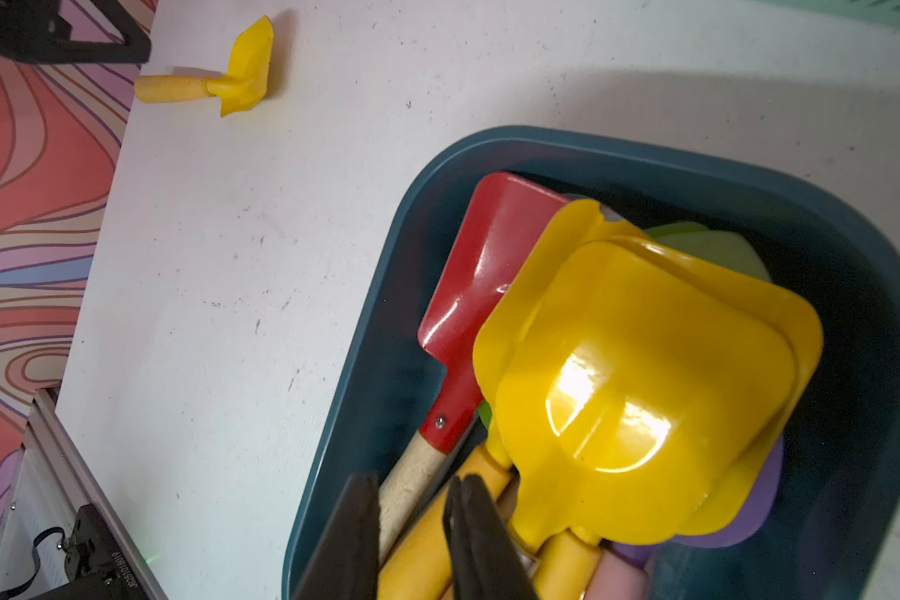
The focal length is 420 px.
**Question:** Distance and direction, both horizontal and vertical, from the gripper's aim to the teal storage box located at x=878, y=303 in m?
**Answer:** 0.115 to the right and 0.032 up

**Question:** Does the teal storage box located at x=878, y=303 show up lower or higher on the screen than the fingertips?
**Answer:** higher

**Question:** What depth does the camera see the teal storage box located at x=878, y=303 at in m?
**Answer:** 0.105

